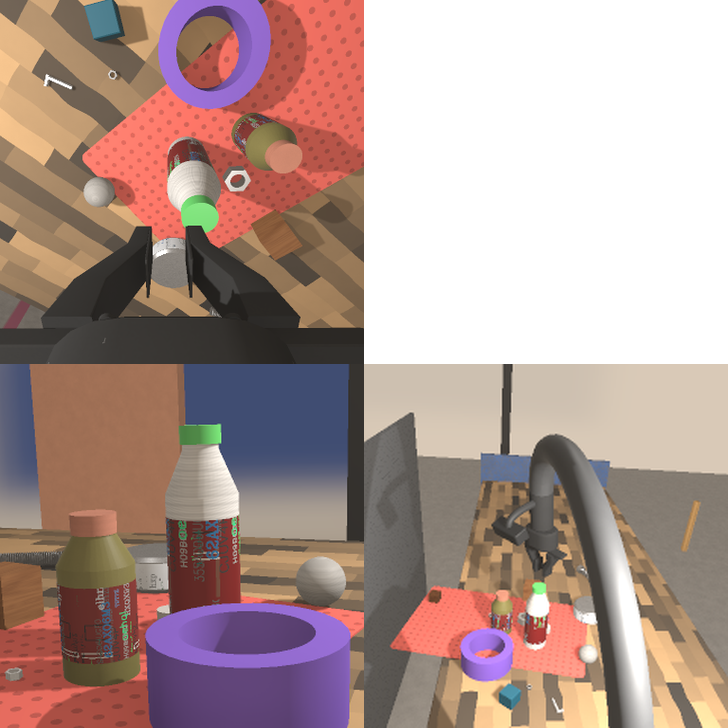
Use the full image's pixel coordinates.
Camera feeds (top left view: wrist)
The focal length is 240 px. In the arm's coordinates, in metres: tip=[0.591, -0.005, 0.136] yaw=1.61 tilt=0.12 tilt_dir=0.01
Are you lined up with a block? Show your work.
Block: at (104, 20)
Spot straight below the gripper: (168, 139)
Offset right in the image ≈ -0.065 m
Offset up in the image ≈ 0.135 m
Image right, in the arm's axes = (cos(yaw), sin(yaw)) = (cos(1.61), sin(1.61)) = (-0.039, 0.999)
Image up, in the arm's axes = (-sin(yaw), cos(yaw)) = (-0.999, -0.039)
Move = offset right · image right + offset up · image up = -0.065 · (-0.039, 0.999) + 0.135 · (-0.999, -0.039) = (-0.132, -0.070) m
New position = tip + move = (0.591, -0.005) + (-0.132, -0.070) = (0.459, -0.075) m
Length of the move = √((-0.132)² + (-0.070)²) = 0.149 m
Lined up (within 0.02 m)? 0.149 ≥ 0.02, so no
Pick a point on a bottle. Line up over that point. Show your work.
Bottle: at (192, 183)
Spot straight below the gripper: (168, 139)
Offset right in the image ≈ 0.021 m
Offset up in the image ≈ -0.004 m
Image right, in the arm's axes = (cos(yaw), sin(yaw)) = (cos(1.61), sin(1.61)) = (-0.039, 0.999)
Image up, in the arm's axes = (-sin(yaw), cos(yaw)) = (-0.999, -0.039)
Move = offset right · image right + offset up · image up = 0.021 · (-0.039, 0.999) + (-0.004) · (-0.999, -0.039) = (0.003, 0.021) m
New position = tip + move = (0.591, -0.005) + (0.003, 0.021) = (0.594, 0.016) m
Length of the move = √(0.003² + 0.021²) = 0.021 m
Lined up before the move (within 0.02 m)? 0.021 ≥ 0.02, so no
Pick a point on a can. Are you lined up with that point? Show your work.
Can: at (170, 262)
Spot straight below the gripper: (168, 139)
Offset right in the image ≈ 0.001 m
Offset up in the image ≈ -0.189 m
Image right, in the arm's axes = (cos(yaw), sin(yaw)) = (cos(1.61), sin(1.61)) = (-0.039, 0.999)
Image up, in the arm's axes = (-sin(yaw), cos(yaw)) = (-0.999, -0.039)
Move = offset right · image right + offset up · image up = 0.001 · (-0.039, 0.999) + (-0.189) · (-0.999, -0.039) = (0.189, 0.008) m
New position = tip + move = (0.591, -0.005) + (0.189, 0.008) = (0.780, 0.003) m
Length of the move = √(0.189² + 0.008²) = 0.189 m
Lined up (within 0.02 m)? 0.189 ≥ 0.02, so no
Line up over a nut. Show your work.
Nut: at (238, 184)
Spot straight below the gripper: (168, 139)
Offset right in the image ≈ 0.102 m
Offset up in the image ≈ -0.065 m
Image right, in the arm's axes = (cos(yaw), sin(yaw)) = (cos(1.61), sin(1.61)) = (-0.039, 0.999)
Image up, in the arm's axes = (-sin(yaw), cos(yaw)) = (-0.999, -0.039)
Move = offset right · image right + offset up · image up = 0.102 · (-0.039, 0.999) + (-0.065) · (-0.999, -0.039) = (0.061, 0.104) m
New position = tip + move = (0.591, -0.005) + (0.061, 0.104) = (0.652, 0.099) m
Length of the move = √(0.061² + 0.104²) = 0.121 m
Lined up before the move (within 0.02 m)? 0.121 ≥ 0.02, so no
